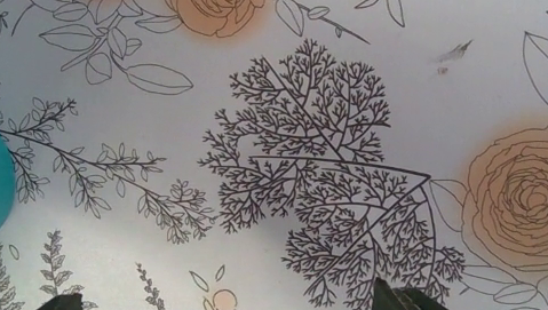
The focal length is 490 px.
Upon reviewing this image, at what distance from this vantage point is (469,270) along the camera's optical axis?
14.0 centimetres

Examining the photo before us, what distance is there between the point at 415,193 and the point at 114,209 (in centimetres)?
8.7

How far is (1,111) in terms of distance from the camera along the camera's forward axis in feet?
0.475

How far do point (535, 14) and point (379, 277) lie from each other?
0.083 m

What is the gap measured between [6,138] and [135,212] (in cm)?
4.7

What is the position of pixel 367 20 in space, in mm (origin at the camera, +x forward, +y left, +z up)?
(139, -26, 38)

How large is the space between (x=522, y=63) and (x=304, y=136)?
0.061 meters

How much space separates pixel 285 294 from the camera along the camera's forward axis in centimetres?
14.3

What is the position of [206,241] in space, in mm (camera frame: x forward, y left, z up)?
(143, 20, -25)

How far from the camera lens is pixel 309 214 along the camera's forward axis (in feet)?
0.465

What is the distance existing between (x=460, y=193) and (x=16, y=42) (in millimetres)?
138

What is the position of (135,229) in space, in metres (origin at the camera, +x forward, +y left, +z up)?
(0.144, 0.042, -0.022)

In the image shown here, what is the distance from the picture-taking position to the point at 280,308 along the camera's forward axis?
14.3cm

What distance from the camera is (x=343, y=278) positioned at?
0.142m

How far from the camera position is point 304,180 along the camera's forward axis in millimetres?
141

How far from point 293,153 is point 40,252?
83 mm

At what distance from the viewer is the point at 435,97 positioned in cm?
13.9

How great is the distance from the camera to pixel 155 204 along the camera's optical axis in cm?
14.4
